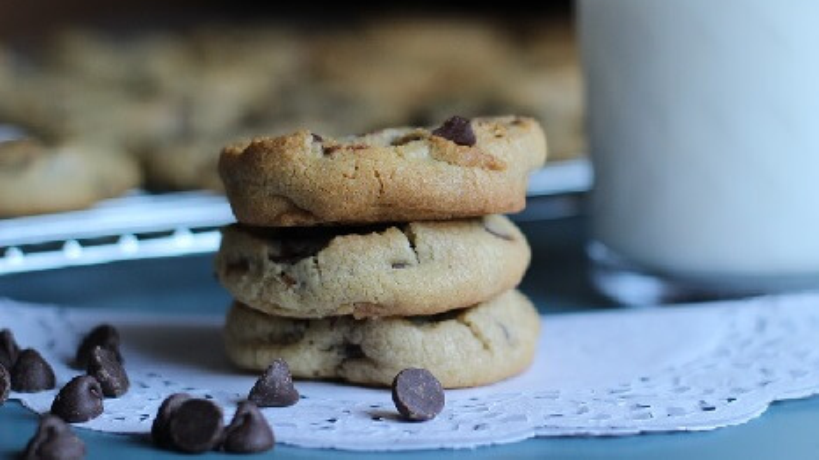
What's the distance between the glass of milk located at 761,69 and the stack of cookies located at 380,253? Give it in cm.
Just about 10.8 cm.
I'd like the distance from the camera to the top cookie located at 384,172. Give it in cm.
44.3 cm, roughly.
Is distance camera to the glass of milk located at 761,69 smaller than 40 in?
Yep
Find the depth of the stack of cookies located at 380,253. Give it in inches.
It's roughly 17.6 in from the lens.
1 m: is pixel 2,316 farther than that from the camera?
Nope
